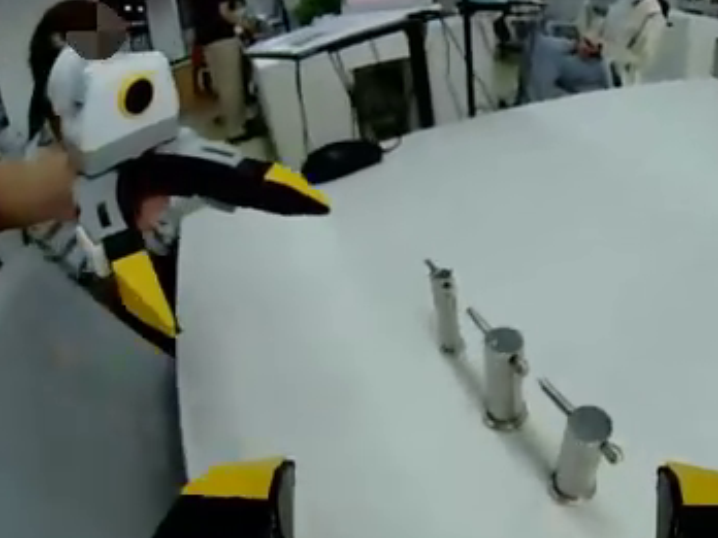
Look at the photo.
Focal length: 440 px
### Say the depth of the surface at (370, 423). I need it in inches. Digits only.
9.9

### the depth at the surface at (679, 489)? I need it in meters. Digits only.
0.071

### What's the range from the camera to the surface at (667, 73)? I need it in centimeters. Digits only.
253.1

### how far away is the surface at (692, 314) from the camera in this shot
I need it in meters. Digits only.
0.246

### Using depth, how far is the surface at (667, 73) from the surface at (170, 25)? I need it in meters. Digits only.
5.258

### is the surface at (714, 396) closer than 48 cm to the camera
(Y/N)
Y

